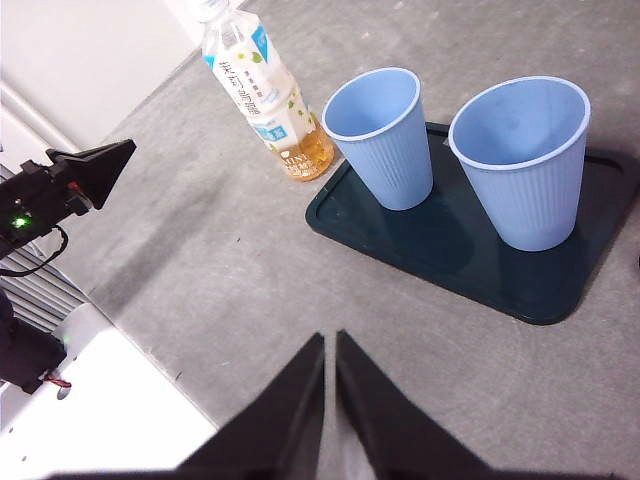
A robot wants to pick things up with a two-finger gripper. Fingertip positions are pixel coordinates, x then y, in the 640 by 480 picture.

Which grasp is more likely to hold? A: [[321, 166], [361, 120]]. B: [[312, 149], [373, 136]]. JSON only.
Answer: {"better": "B", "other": "slips"}

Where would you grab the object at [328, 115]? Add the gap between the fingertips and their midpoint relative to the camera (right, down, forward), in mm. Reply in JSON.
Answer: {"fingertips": [[333, 149], [431, 104]], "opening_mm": 90, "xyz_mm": [45, -95, 384]}

